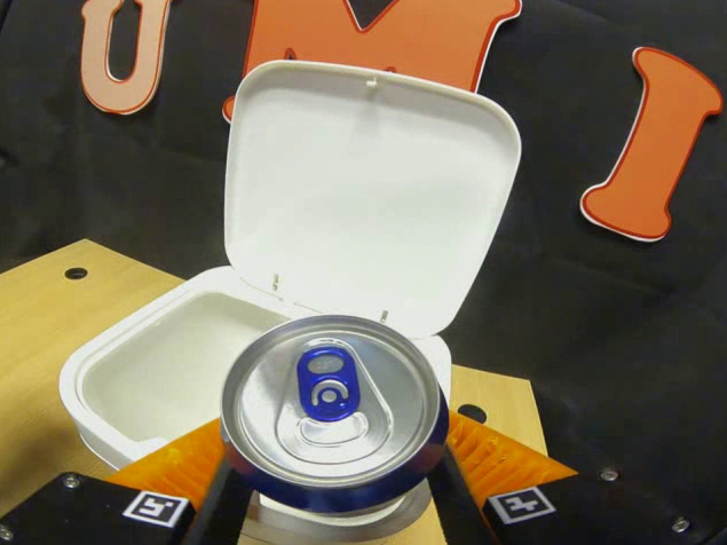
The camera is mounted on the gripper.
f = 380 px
### Tell me the distance from the camera to the bin at (135, 392). Answer in metres.
0.208 metres.

### Which lies at a shorter distance from the camera: the lid at (371, 186) or the pop can at (331, 405)?
The pop can.

### Judge whether the surface at (445, 214) lies more than 0.4 metres away from the camera. Yes or no?
No.

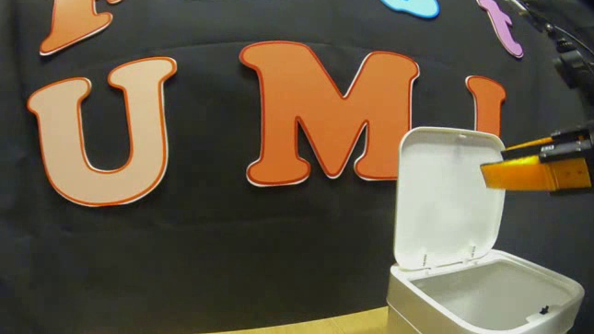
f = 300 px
### Tell me the distance from the camera to the surface at (158, 131). Answer in metres.
0.515 metres.

### Which lies at a shorter distance from the camera: the surface at (430, 170) or the white desktop bin at (471, 332)?
The white desktop bin at (471, 332).

### Judge whether the surface at (140, 182) lies more than 0.4 metres away from the camera. Yes or no?
Yes.

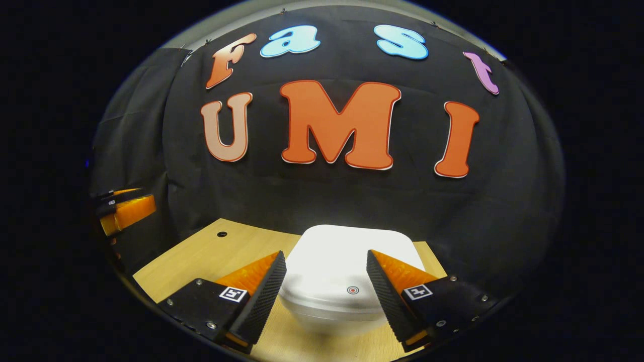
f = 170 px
### Tell me the distance from the camera to the light wood-grain tabletop at (200, 262). Answer in metres.
0.399 metres.

### Which lies at a shorter distance from the camera: the small black-and-white square marker at (231, 294) or the surface at (199, 213)?
The small black-and-white square marker at (231, 294).

### Judge whether the surface at (260, 194) lies more than 0.92 metres away from the camera. Yes or no?
No.

